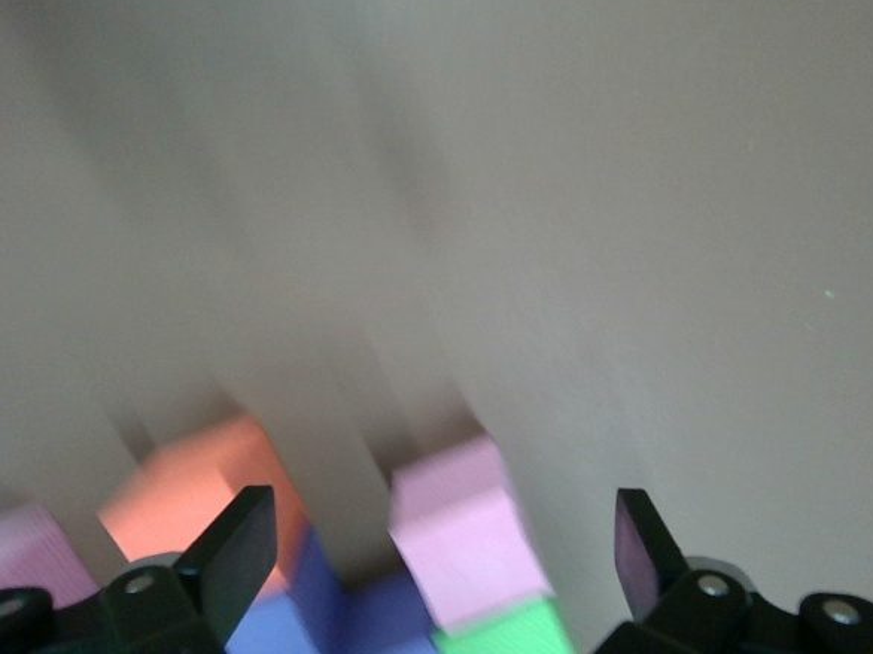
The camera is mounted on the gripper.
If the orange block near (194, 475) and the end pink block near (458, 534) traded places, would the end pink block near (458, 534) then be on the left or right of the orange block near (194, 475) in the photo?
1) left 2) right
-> 1
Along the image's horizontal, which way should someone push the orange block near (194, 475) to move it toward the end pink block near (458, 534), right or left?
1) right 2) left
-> 1
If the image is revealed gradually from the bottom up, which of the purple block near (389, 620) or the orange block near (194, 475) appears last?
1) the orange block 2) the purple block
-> 1
